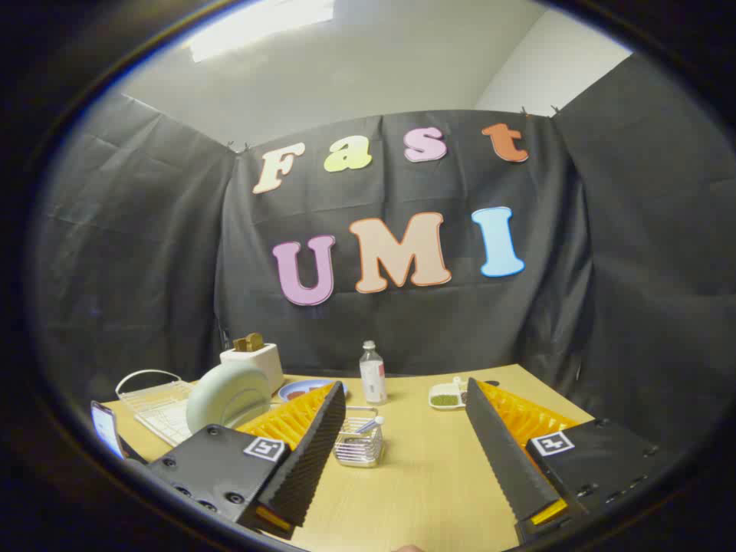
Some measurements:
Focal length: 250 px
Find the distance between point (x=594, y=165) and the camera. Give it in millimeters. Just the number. 630
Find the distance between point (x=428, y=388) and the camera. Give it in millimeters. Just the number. 632
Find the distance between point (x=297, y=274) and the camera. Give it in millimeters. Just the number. 1084
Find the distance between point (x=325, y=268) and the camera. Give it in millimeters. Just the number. 1058
